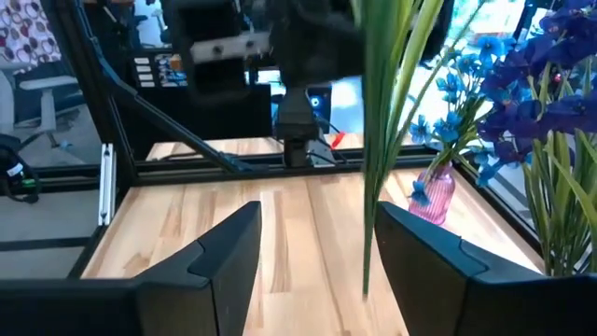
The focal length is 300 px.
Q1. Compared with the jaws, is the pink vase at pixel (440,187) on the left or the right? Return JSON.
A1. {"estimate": "right"}

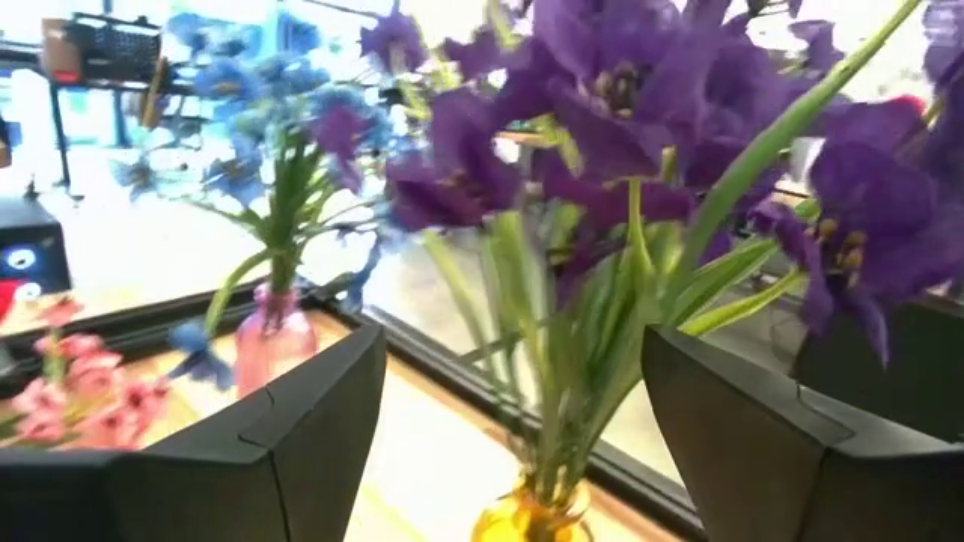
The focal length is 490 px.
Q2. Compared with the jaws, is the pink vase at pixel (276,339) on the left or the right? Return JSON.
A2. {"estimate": "left"}

